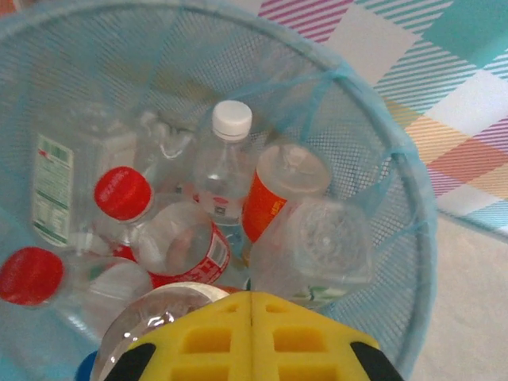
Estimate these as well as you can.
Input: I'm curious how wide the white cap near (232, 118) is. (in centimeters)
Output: 3.3 centimeters
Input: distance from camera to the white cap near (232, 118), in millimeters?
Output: 251 millimeters
